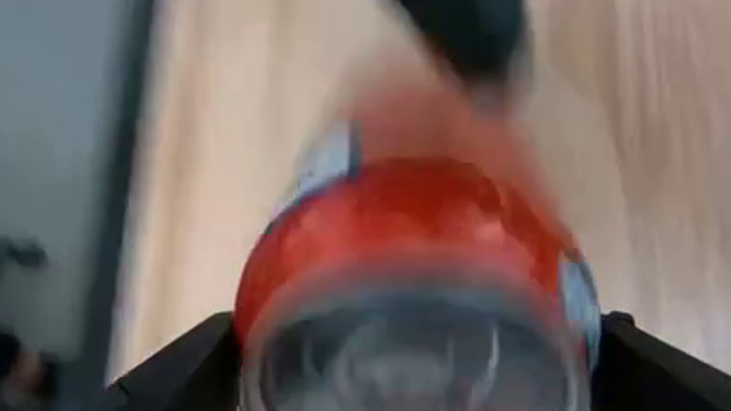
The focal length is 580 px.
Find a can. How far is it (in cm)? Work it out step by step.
Location: (419, 310)
Opposite edges: (236, 300), (596, 300)
Span in pixels = 596 − 236 = 360 px
Actual span ≈ 6.1 cm
Depth = focal length × actual span ÷ span in pixels = 580 × 6.1 ÷ 360 = 9.8 cm
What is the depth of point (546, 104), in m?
0.21
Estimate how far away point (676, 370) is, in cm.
8.0
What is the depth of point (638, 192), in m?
0.19
